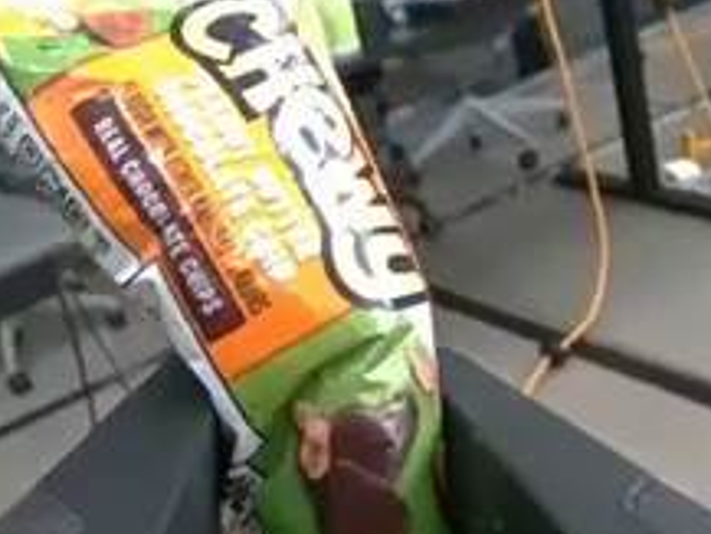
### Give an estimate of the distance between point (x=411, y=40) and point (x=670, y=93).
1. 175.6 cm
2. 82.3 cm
1.

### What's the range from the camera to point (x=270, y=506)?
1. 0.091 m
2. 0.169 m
1.

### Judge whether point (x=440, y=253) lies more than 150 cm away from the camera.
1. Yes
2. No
1.

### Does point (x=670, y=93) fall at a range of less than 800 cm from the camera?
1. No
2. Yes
2.

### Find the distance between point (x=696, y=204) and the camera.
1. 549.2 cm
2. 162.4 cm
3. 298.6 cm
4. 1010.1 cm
3.

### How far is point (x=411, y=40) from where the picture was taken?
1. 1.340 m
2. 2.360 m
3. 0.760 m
2.

